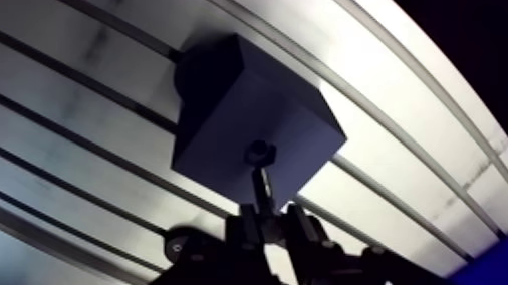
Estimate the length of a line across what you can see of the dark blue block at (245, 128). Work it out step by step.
True size ≈ 10.9 cm
Endpoints: (174, 80), (313, 175)
Size in the image = √((313 - 174)² + (175 - 80)²) = 168 px
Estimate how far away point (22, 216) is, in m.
0.349
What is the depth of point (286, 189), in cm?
23.1
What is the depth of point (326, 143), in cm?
21.1
